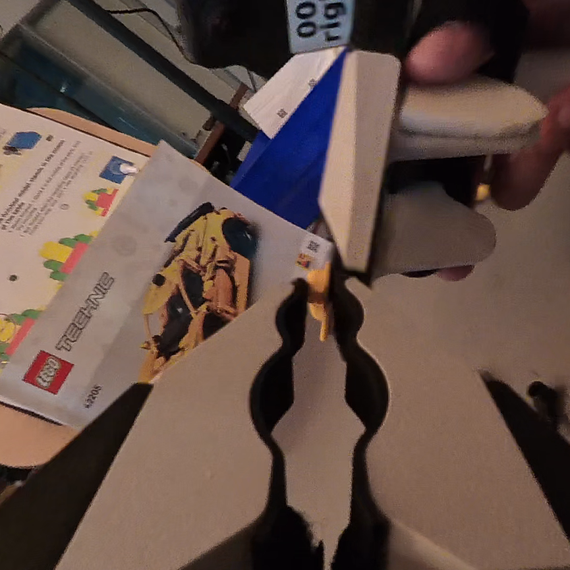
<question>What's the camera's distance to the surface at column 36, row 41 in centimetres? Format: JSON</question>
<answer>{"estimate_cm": 455.0}</answer>
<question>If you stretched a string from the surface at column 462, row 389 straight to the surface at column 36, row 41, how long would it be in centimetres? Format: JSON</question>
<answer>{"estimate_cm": 521.6}</answer>
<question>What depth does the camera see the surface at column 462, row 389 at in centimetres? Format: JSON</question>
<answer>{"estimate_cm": 9.0}</answer>
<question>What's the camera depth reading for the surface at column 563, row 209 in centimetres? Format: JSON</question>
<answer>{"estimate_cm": 25.8}</answer>
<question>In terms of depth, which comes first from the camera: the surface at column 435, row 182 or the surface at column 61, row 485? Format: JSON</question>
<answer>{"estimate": "surface at column 61, row 485"}</answer>
